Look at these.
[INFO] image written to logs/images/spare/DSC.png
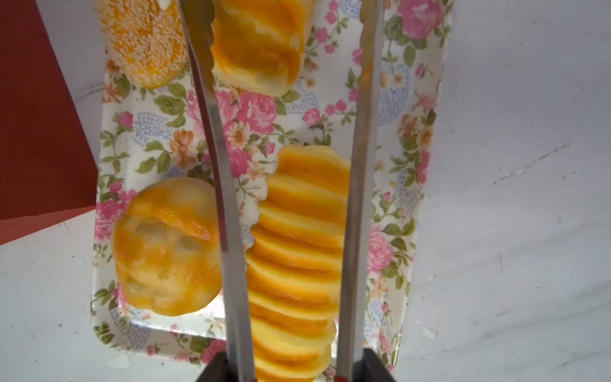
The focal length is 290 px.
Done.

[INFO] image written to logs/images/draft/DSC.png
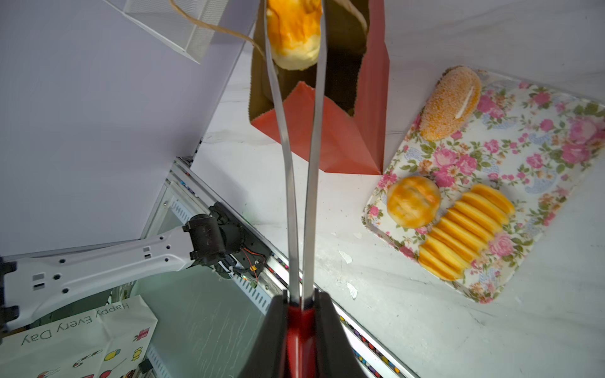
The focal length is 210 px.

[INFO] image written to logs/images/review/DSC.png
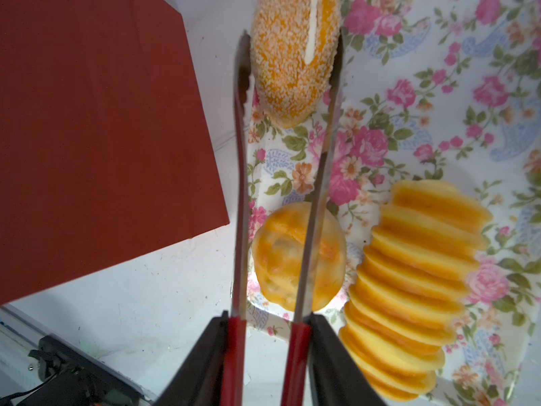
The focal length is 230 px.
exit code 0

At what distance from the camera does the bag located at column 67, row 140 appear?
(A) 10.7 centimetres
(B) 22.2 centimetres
A

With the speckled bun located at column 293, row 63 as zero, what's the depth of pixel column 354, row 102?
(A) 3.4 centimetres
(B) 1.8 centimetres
A

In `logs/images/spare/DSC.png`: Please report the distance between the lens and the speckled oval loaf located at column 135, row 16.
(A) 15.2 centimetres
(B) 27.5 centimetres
A

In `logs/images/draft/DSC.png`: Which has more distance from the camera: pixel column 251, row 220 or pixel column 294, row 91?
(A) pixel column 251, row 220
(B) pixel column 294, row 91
A

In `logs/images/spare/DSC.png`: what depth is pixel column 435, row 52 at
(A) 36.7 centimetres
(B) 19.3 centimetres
B

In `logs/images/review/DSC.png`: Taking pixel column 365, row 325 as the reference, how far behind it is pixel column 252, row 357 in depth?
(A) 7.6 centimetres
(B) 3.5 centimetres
A

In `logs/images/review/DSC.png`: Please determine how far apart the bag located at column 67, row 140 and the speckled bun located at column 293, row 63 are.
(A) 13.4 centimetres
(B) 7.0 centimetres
A

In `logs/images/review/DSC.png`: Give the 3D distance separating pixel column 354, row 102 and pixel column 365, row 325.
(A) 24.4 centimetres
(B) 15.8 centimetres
B

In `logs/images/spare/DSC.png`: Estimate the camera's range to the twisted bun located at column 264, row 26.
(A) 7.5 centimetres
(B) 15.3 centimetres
B

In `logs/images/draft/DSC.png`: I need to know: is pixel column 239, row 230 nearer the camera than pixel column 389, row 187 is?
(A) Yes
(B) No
B

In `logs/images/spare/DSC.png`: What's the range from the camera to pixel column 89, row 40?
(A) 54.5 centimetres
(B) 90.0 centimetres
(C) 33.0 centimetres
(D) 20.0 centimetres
D

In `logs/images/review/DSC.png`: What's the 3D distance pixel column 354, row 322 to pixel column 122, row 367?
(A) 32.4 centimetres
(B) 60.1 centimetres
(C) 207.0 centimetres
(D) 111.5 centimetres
A

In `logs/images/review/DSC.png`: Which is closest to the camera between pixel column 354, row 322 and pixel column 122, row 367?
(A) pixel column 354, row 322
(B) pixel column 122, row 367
A

